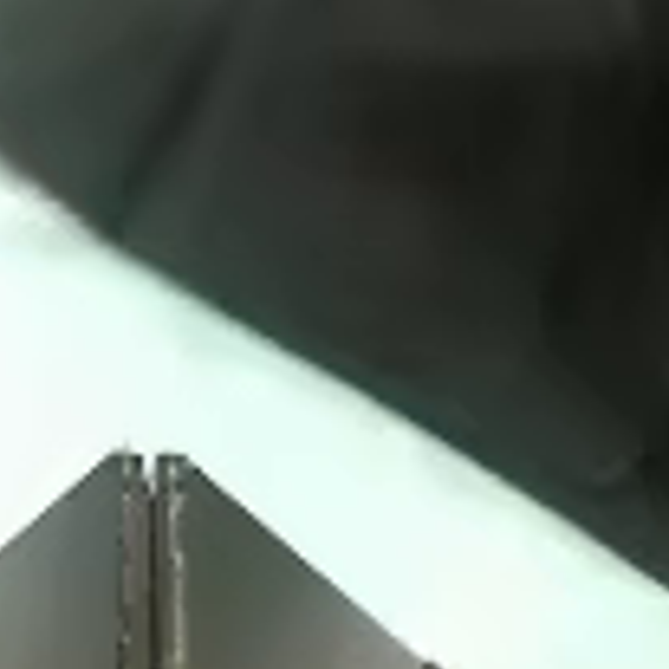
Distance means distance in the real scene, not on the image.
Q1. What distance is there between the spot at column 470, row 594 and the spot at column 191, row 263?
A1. 4.8 inches

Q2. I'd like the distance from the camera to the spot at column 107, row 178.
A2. 15.3 inches

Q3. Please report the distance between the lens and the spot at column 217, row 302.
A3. 15.9 inches

